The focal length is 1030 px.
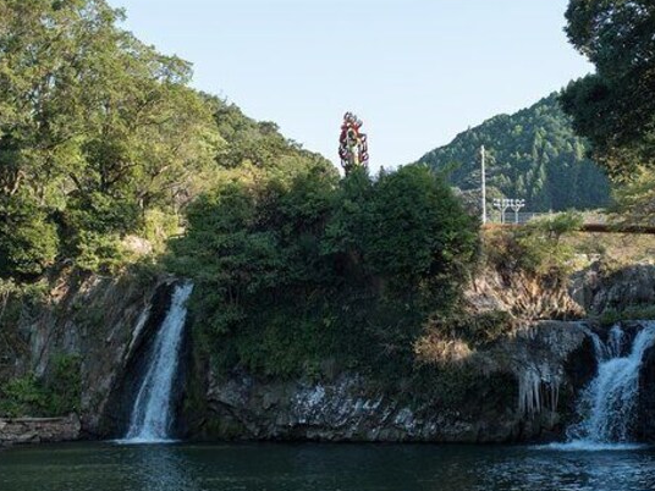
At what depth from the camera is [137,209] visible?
47.4 metres

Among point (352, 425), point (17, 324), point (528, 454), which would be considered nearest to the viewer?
point (528, 454)

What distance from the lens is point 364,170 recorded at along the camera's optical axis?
126 feet

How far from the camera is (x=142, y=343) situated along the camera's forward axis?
41235 mm

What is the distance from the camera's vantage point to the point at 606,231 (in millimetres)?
53936

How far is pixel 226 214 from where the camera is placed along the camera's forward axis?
40.2 meters

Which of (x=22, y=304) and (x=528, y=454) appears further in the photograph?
(x=22, y=304)

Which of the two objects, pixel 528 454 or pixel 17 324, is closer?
pixel 528 454

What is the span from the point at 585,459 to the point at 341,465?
21.3ft

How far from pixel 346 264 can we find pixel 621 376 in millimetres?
10986

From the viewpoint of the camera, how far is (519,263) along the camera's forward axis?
37382mm

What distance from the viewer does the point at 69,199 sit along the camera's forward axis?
157 ft

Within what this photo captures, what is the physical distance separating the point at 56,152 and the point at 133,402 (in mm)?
12602

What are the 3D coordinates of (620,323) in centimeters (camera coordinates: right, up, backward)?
(950, -251, -3357)

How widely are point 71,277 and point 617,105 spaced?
2537 cm

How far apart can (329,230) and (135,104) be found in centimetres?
1491

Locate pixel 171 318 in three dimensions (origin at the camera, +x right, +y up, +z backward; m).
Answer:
(-6.25, -2.91, -41.24)

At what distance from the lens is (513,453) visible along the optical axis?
2986 centimetres

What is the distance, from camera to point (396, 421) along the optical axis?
3479 centimetres

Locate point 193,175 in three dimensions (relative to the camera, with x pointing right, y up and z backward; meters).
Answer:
(-6.43, 3.38, -49.18)

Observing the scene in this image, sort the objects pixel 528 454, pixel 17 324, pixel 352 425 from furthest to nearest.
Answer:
pixel 17 324, pixel 352 425, pixel 528 454

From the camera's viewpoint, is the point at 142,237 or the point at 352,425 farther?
the point at 142,237

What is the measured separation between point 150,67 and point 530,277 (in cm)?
2139
